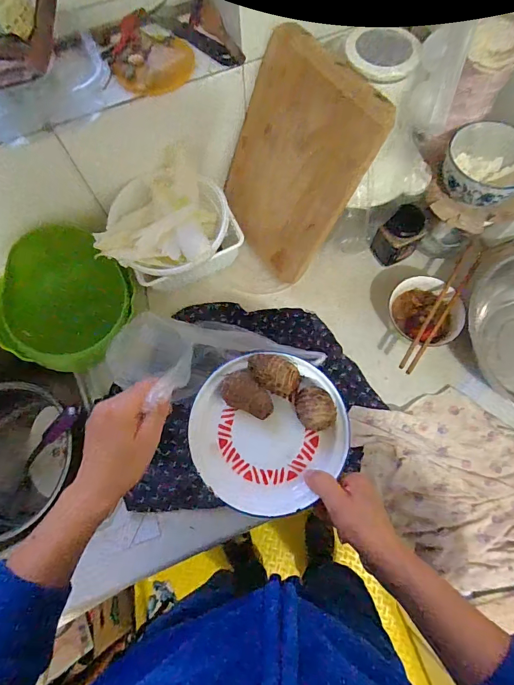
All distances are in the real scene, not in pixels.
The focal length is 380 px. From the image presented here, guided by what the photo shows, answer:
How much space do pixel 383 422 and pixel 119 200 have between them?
50.6 cm

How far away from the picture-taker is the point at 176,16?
516mm

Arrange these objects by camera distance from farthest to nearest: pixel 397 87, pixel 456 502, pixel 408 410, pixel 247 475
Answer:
1. pixel 408 410
2. pixel 456 502
3. pixel 397 87
4. pixel 247 475

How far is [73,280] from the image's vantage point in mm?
580

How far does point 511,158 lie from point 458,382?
0.325 m

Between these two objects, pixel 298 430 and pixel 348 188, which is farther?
pixel 348 188

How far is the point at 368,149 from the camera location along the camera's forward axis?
43.0 cm

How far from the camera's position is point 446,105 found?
42.0 centimetres

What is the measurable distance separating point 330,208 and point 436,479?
1.292 ft

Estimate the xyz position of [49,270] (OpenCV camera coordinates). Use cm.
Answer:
(-30.4, -10.6, 56.5)

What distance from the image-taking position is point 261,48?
49.7cm

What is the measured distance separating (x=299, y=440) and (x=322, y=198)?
31.1 centimetres

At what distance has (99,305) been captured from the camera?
0.608 m

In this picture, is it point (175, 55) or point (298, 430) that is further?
point (175, 55)

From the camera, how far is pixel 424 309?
583 mm

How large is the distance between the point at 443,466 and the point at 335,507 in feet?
0.887

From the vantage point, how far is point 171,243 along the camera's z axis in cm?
54.3

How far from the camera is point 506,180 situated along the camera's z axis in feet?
1.764

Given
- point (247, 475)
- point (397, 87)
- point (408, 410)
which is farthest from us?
point (408, 410)

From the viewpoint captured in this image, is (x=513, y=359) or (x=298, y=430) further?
(x=513, y=359)

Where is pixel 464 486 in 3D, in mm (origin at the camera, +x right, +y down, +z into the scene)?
(288, 201, 534)

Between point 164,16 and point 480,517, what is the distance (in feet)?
2.614

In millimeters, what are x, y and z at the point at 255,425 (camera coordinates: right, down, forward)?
(-1, 89, 410)
